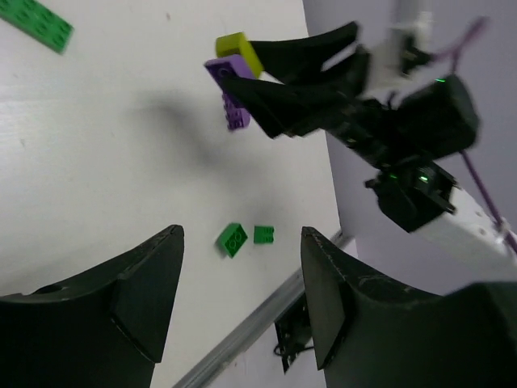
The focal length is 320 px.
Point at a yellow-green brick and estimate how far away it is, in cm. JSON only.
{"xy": [234, 44], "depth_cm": 30.1}
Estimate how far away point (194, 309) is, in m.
0.460
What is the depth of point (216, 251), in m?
0.493
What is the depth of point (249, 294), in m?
0.551
